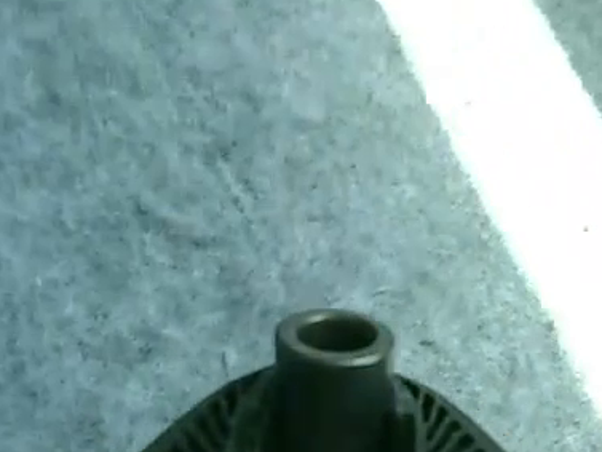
Prompt: I want to know how far the dark sleeve at (331, 451) is from the camera. (in meters)
Response: 0.115m

Prompt: Does the spot at (340, 241) lie beyond 0.3m of the camera? (Y/N)
Response: N

Prompt: What distance separates the spot at (567, 419) from the camera, in meters?
Response: 0.221m

Prompt: What distance separates the spot at (487, 26) from the camera, in meters?
Response: 0.241m

Prompt: How far back is the spot at (404, 371) relative to the spot at (313, 420), as seen by the camera, in meters?
Response: 0.099m

Prompt: Estimate the distance between the camera and the spot at (107, 197). (in meters)
Response: 0.202m

Prompt: Is the spot at (170, 166) less than 0.3m out from the lens? (Y/N)
Response: Y

Prompt: In three-dimensional space, how far apart are the dark sleeve at (331, 451) and the spot at (107, 197), in meters?
Response: 0.113m

